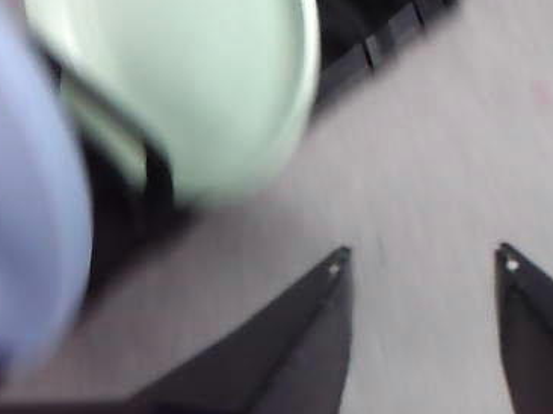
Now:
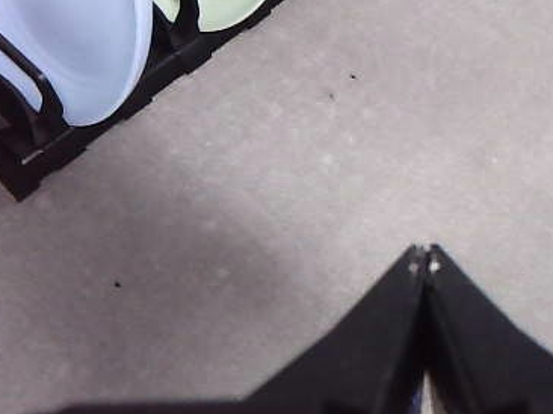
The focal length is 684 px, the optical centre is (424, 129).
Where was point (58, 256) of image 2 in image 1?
out of view
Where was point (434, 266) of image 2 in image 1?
on the gripper
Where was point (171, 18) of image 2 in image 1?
[143, 177]
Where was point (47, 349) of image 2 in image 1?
out of view
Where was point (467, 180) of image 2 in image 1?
out of view
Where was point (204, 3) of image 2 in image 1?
[187, 162]
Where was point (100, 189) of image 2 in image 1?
out of view
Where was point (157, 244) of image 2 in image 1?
out of view
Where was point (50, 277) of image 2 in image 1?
out of view
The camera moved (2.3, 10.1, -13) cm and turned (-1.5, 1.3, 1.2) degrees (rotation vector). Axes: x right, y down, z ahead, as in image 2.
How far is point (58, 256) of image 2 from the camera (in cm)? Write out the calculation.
Match in image 1: out of view, so can't triangulate
Estimated depth: about 43.3 cm
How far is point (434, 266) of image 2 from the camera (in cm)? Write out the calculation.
Match in image 1: it moves with the camera, so can't triangulate
Estimated depth: about 11.8 cm
